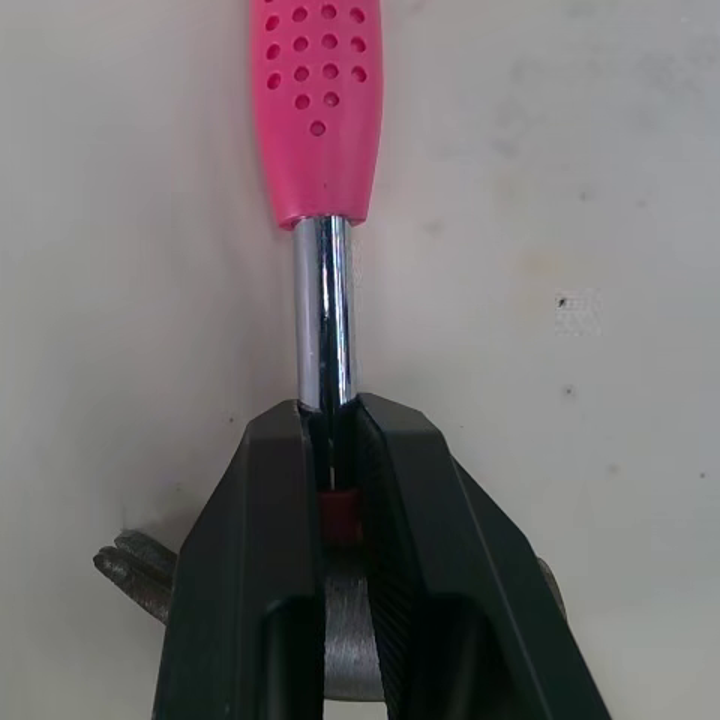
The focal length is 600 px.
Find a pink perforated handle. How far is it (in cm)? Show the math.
Pixel: (318, 53)
Edges: (255, 114), (381, 110)
Apparent size = √((381 - 255)² + (114 - 110)²) = 126 px
Real size ≈ 2.0 cm
Distance from the camera = focal length × real size / apparent size = 600 × 2.0 / 126 = 9.5 cm
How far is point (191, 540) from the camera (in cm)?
6.7
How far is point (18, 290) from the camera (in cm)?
10.2
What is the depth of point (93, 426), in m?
0.101
